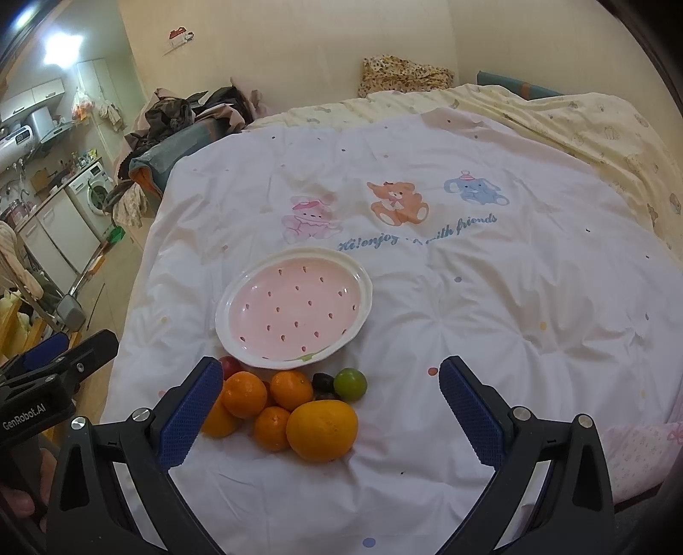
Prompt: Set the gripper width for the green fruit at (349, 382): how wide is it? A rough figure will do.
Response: About 32 mm.

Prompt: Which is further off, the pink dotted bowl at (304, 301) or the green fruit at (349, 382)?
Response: The pink dotted bowl.

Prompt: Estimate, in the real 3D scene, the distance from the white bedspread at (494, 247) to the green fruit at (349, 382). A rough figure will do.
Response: About 269 mm.

